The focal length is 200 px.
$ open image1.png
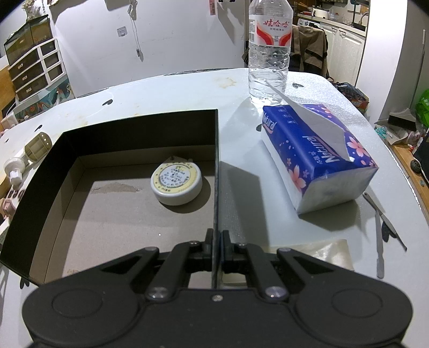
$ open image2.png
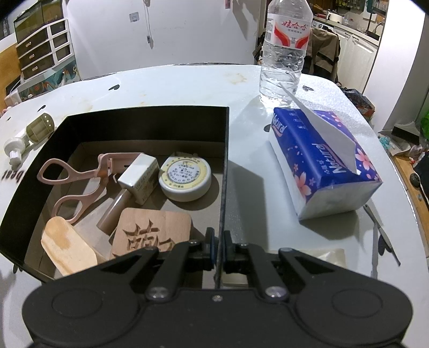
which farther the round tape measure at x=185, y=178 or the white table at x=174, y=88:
the white table
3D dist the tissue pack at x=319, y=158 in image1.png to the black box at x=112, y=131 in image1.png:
8.1 inches
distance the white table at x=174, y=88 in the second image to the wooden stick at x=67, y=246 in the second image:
12.4 inches
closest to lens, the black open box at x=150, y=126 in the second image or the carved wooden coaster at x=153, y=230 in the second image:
the carved wooden coaster
